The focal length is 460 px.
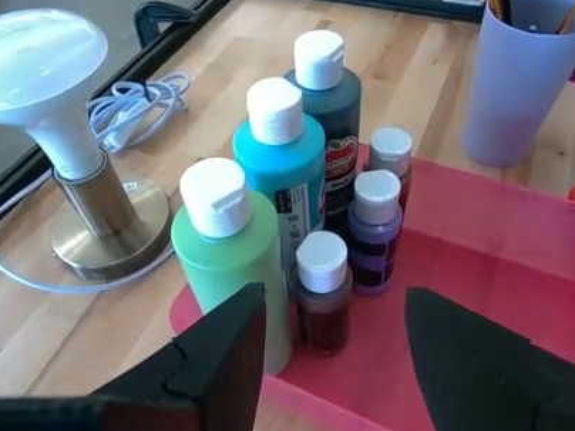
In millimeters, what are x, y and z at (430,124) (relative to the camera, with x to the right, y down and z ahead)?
(140, -89, 448)

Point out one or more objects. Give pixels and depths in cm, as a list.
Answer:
- green bottle [227,270]: 19.6 cm
- teal bottle [282,162]: 23.1 cm

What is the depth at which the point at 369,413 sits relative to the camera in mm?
282

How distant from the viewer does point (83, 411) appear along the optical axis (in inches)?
1.39

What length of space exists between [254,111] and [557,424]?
192mm

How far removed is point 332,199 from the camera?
1.018 feet

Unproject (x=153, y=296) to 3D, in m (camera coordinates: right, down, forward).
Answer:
(-0.101, 0.061, 0.348)

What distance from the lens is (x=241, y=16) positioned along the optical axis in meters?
0.611

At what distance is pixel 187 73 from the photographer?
53.4 cm

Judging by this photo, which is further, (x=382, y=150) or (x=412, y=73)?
(x=412, y=73)

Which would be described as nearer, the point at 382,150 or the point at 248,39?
the point at 382,150

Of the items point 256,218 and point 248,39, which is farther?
point 248,39

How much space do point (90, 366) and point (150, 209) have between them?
12.9 cm

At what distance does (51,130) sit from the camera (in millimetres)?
279

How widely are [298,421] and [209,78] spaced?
1.259ft

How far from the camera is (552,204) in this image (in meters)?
0.300

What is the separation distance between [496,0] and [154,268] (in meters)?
0.327

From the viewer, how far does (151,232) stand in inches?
14.45
